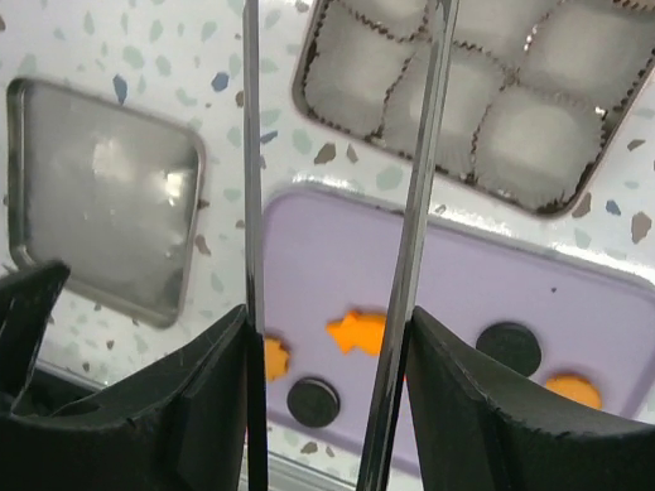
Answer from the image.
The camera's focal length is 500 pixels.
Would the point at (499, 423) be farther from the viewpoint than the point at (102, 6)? nope
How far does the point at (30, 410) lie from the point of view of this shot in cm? 52.5 cm
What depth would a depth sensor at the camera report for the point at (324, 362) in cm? 42.1 cm
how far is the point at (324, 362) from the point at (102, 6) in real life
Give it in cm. 33.0 cm
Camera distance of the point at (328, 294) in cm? 39.9 cm
